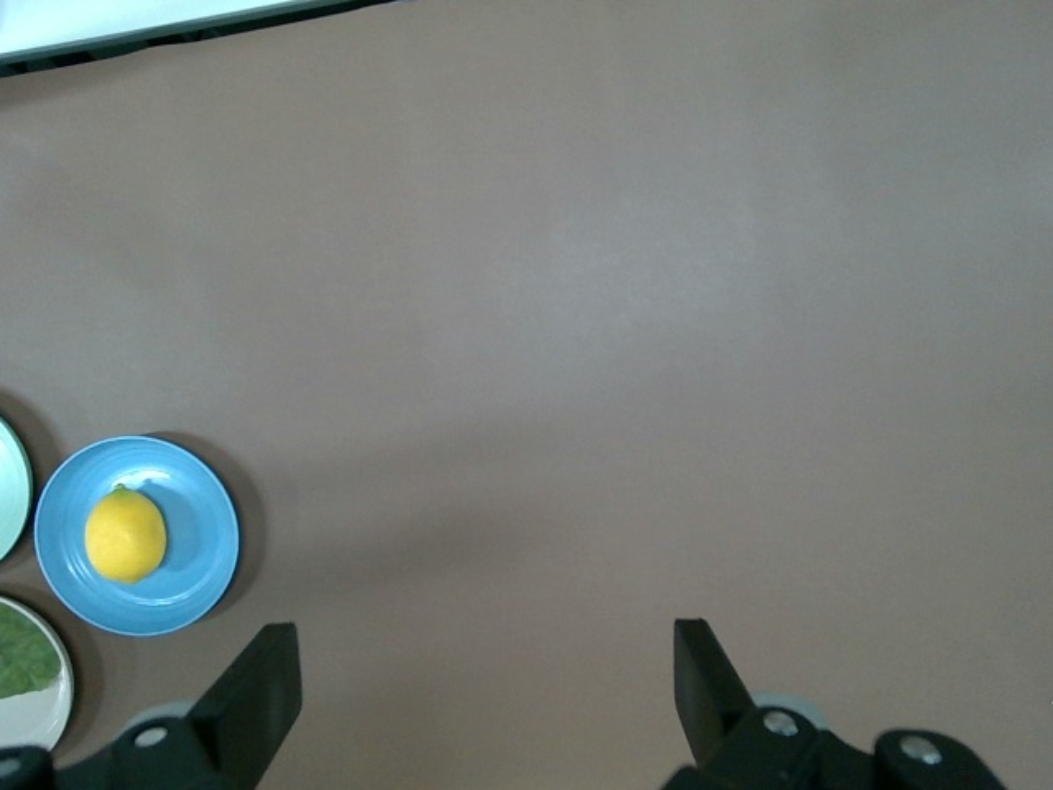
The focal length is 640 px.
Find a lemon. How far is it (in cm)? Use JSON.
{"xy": [125, 535], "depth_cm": 57.8}
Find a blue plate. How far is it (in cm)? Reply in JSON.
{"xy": [199, 552], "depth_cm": 62.3}
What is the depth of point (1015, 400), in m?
0.61
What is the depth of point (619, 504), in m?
0.62
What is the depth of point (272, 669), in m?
0.13
